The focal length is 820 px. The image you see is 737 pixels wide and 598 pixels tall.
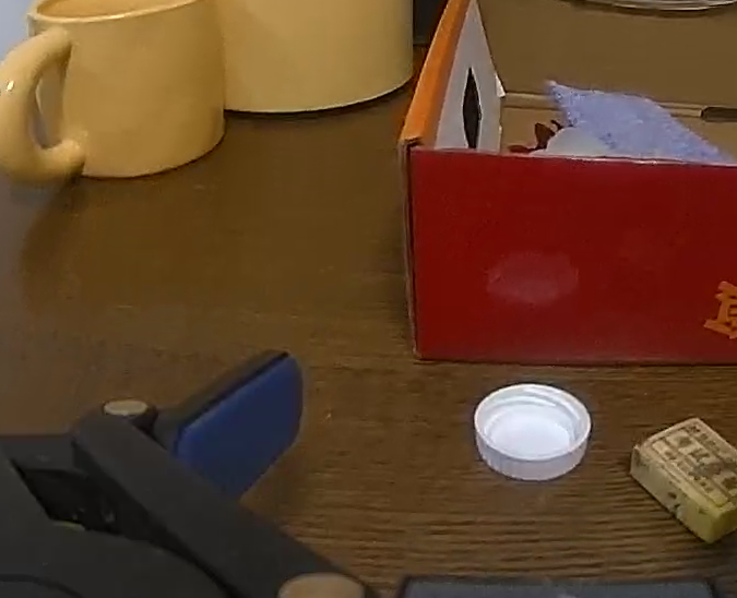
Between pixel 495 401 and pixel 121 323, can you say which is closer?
pixel 495 401

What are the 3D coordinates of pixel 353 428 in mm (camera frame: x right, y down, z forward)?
(-5, 35, 223)

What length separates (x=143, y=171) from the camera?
14.33 inches

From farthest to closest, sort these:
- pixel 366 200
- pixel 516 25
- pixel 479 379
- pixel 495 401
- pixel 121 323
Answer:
pixel 516 25, pixel 366 200, pixel 121 323, pixel 479 379, pixel 495 401

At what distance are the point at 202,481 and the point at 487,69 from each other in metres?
0.336

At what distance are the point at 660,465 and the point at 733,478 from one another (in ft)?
0.059

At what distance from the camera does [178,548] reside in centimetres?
7.7

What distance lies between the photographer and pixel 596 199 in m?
0.202

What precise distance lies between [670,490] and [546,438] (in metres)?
0.035

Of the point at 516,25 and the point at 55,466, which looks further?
the point at 516,25

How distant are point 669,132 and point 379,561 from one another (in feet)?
0.731

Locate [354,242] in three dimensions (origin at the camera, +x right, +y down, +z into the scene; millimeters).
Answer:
(-5, -21, 309)

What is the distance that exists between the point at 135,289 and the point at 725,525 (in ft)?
0.683

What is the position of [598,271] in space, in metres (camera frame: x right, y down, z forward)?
(0.062, -0.007, 0.215)

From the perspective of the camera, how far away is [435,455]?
8.38 inches

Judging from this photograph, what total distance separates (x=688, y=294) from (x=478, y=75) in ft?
0.553

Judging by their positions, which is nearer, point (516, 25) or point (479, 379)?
point (479, 379)

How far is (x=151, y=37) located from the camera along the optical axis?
333 millimetres

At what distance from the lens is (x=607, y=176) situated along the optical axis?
0.198 metres

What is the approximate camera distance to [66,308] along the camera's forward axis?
0.279 meters

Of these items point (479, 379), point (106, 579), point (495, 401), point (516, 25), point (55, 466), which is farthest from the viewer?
point (516, 25)

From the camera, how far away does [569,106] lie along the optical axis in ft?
0.913

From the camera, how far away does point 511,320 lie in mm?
230
